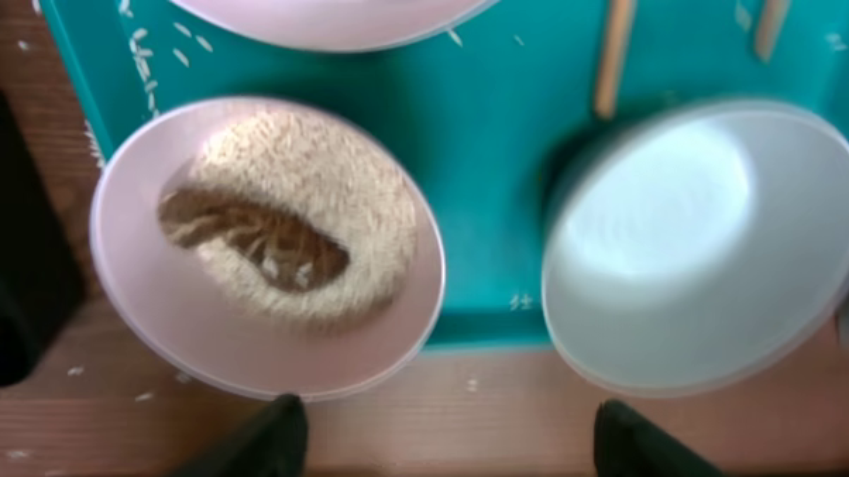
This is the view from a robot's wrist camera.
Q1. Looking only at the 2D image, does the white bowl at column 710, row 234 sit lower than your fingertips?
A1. No

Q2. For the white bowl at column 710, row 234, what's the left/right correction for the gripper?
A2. Right: 11.9 cm

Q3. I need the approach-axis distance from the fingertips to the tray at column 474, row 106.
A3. About 11.8 cm

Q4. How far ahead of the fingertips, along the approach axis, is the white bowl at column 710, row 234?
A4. About 12.3 cm

